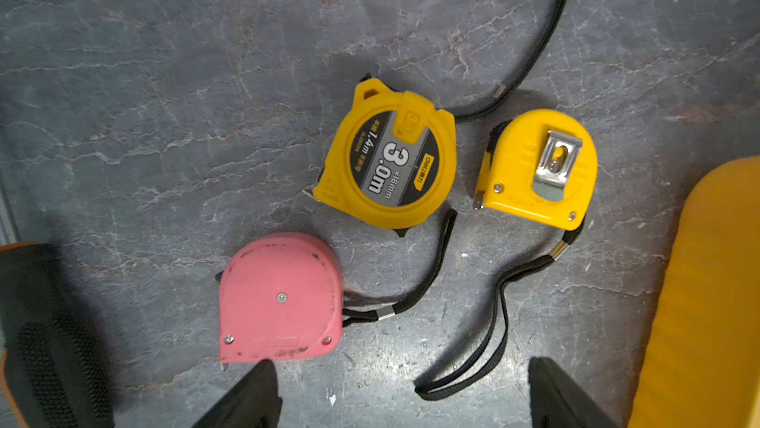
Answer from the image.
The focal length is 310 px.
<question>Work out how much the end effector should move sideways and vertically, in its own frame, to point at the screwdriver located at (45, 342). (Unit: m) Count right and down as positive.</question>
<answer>-0.157, 0.024</answer>
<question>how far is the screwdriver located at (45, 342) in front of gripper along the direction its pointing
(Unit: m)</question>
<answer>0.034</answer>
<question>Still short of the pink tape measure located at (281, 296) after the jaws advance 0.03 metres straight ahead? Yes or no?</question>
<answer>Yes</answer>
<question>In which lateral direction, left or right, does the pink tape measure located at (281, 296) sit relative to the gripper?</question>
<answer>left</answer>
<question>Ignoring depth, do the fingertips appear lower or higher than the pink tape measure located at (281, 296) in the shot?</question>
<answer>Lower</answer>
